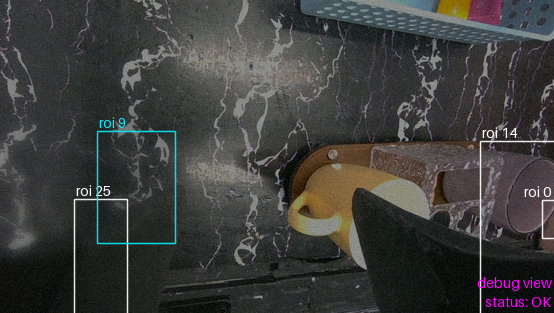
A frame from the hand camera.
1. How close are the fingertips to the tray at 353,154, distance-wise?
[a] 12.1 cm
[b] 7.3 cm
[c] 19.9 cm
c
